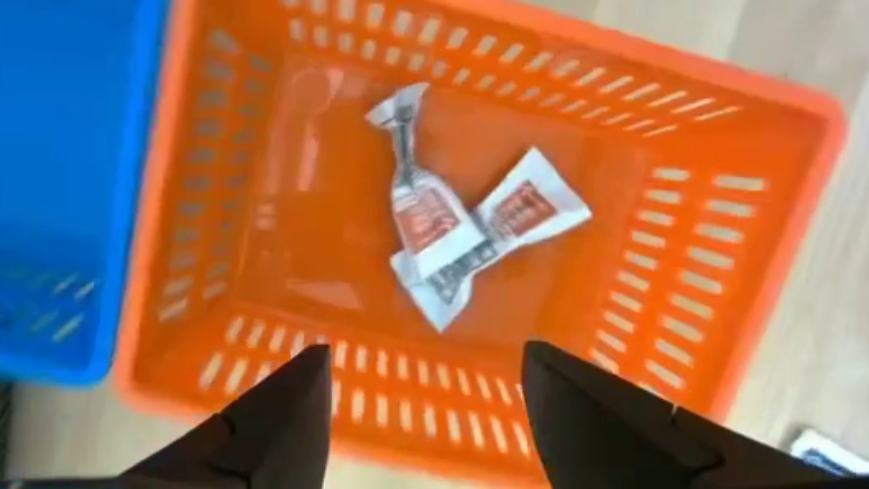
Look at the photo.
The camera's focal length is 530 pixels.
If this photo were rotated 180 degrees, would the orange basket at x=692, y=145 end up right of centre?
No.
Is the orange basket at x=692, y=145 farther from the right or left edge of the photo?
Left.
